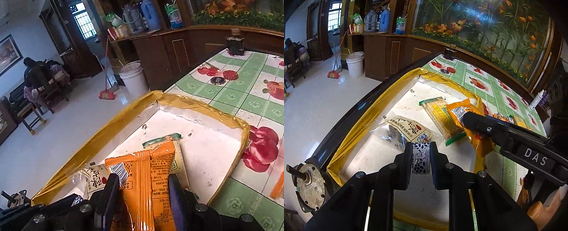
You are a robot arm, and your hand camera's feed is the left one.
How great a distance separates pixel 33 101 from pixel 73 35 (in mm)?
1688

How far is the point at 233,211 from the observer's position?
12.8 cm

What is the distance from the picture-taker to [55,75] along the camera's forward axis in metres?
2.732

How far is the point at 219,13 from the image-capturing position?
0.936 meters

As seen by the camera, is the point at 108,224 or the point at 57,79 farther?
the point at 57,79

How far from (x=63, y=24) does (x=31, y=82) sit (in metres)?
1.497

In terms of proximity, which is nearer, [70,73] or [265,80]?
[265,80]

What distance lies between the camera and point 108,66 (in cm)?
239.0

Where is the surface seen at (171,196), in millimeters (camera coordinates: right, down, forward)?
(19, 52, 93)

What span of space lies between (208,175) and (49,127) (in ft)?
8.753

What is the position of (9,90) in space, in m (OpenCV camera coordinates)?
(-3.936, -0.920, 3.481)

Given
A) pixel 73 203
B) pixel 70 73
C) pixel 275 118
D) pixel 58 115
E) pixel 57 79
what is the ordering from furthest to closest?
pixel 70 73 → pixel 57 79 → pixel 58 115 → pixel 275 118 → pixel 73 203

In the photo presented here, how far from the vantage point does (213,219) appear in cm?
6.1

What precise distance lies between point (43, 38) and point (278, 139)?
546.7 centimetres

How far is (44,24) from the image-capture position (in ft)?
11.987

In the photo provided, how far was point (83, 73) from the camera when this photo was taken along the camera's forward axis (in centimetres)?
369.2

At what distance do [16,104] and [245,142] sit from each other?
4782 millimetres

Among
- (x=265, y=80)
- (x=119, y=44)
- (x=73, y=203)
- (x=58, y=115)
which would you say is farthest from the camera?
(x=58, y=115)

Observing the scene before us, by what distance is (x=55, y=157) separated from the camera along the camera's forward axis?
1.602 meters

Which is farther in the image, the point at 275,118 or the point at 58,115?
the point at 58,115

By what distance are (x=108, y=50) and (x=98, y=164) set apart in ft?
7.010

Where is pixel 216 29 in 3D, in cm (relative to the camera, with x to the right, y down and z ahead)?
(56.2, -68.0, 100.1)

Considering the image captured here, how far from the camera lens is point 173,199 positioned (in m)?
0.087
